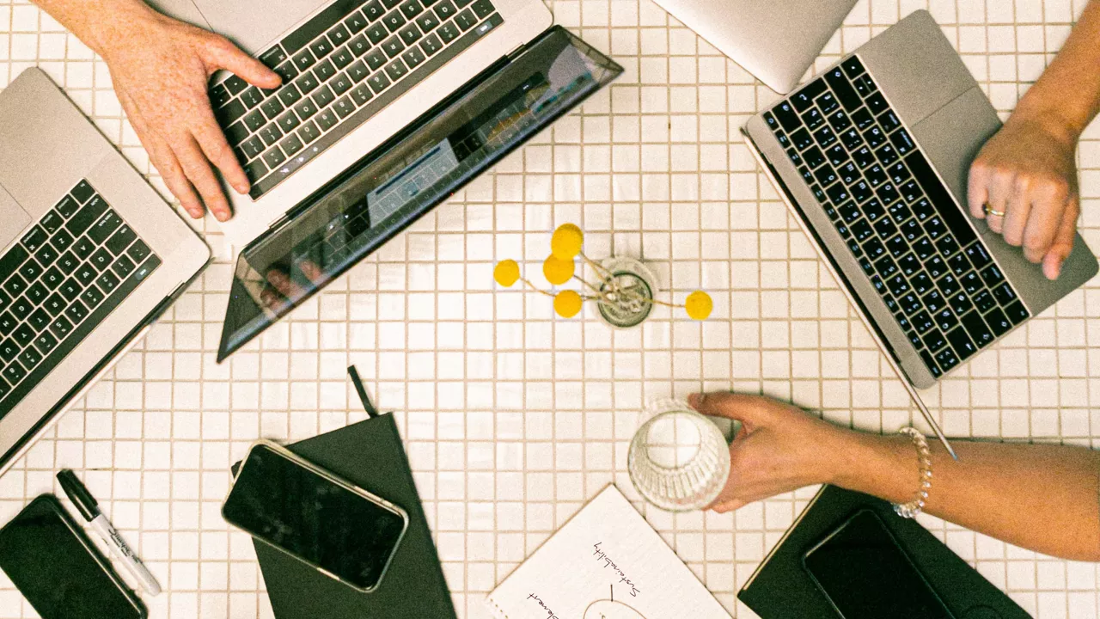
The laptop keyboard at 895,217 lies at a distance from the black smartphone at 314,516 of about 21 in.
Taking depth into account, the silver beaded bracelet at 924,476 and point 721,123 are 13 in apart.
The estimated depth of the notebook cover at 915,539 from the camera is 28 in.
